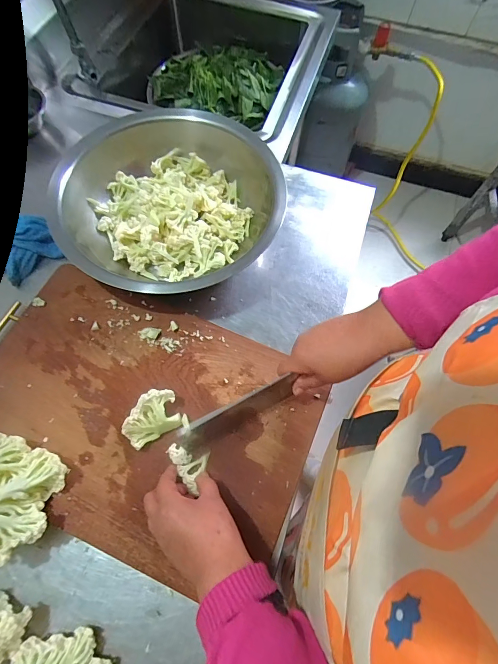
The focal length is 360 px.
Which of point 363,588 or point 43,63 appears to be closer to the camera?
point 363,588

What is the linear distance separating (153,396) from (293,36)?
3.378 feet

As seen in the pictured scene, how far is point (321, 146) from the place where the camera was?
4.595 feet

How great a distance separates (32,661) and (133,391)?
303 mm

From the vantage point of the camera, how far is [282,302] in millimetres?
608

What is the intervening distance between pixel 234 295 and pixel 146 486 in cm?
31.8

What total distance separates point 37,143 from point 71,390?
544 mm

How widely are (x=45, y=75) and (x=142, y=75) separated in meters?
0.248

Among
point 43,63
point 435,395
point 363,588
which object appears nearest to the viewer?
point 363,588

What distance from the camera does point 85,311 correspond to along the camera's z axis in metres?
0.553

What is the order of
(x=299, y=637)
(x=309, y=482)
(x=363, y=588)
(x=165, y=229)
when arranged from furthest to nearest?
(x=309, y=482)
(x=165, y=229)
(x=299, y=637)
(x=363, y=588)

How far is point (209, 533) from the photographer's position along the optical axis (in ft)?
1.172

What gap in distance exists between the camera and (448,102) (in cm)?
138.4

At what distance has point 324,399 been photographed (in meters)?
0.512

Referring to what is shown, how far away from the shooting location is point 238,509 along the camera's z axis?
45.3 cm

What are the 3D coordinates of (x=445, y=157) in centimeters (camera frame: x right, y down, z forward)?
(87.8, -77.8, 159.8)

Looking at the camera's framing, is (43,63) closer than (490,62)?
Yes

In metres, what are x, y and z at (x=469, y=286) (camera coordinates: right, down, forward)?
(0.203, -0.042, 0.330)

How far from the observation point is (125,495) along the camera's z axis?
0.458 metres

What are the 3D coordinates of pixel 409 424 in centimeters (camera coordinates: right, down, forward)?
(9.5, 5.5, 21.2)

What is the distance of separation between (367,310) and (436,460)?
23.4 centimetres

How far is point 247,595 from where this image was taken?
1.001 ft
